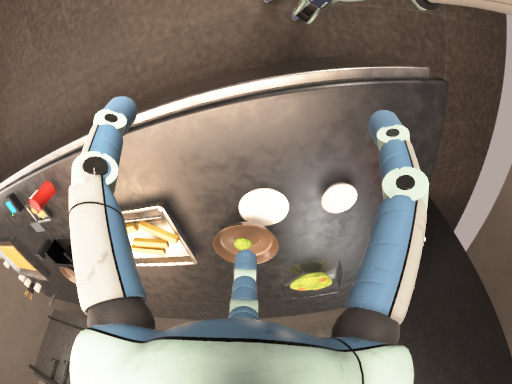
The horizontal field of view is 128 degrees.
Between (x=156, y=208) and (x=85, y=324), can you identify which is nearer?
(x=156, y=208)

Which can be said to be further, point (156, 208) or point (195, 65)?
point (195, 65)

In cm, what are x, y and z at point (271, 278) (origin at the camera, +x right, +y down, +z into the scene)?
(8.1, 45.5, 114.6)

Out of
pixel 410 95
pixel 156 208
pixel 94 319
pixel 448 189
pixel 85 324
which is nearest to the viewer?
pixel 94 319

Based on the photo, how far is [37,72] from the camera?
1.113 meters

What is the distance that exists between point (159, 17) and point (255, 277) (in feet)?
5.143

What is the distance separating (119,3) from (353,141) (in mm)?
1620

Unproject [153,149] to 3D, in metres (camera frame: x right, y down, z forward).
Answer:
(-0.328, -0.136, 0.675)

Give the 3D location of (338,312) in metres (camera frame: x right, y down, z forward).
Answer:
(0.917, 1.339, 2.193)

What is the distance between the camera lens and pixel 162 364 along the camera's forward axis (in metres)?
0.023

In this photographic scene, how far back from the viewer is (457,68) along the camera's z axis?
43.88 inches

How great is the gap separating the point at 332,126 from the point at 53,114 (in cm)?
220.0

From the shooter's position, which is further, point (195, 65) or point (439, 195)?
point (439, 195)

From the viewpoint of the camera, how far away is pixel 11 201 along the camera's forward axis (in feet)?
2.525

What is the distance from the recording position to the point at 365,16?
3.353 ft

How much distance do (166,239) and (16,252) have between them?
177.4cm

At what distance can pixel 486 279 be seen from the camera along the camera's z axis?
2094mm

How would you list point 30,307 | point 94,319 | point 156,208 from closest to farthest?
1. point 94,319
2. point 156,208
3. point 30,307

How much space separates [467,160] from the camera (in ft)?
5.346

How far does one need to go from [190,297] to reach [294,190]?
1.042m

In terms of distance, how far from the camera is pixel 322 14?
104.9 centimetres

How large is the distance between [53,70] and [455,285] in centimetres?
350.1

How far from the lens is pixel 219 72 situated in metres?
1.305
